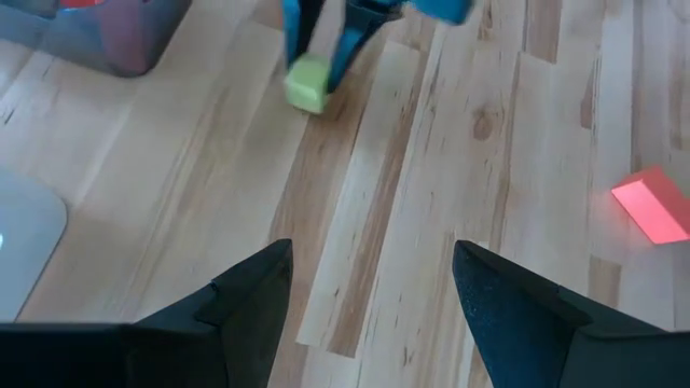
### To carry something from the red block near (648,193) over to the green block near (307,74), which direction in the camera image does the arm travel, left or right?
left

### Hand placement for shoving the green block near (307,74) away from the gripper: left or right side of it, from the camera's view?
right

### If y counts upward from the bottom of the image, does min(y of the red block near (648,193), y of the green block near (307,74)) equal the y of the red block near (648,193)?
yes

